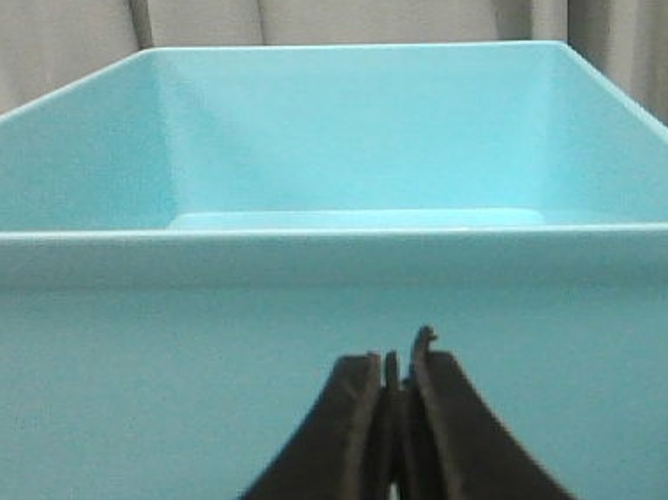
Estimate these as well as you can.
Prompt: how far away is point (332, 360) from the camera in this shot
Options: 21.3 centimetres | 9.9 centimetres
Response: 21.3 centimetres

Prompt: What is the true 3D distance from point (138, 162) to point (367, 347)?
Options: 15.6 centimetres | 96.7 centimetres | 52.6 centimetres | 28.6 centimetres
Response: 28.6 centimetres

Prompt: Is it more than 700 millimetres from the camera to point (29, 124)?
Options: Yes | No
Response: No

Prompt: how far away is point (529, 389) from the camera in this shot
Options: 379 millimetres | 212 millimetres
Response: 212 millimetres

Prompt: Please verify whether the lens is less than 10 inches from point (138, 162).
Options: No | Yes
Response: No

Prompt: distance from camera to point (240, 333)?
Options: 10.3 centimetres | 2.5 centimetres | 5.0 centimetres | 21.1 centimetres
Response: 21.1 centimetres

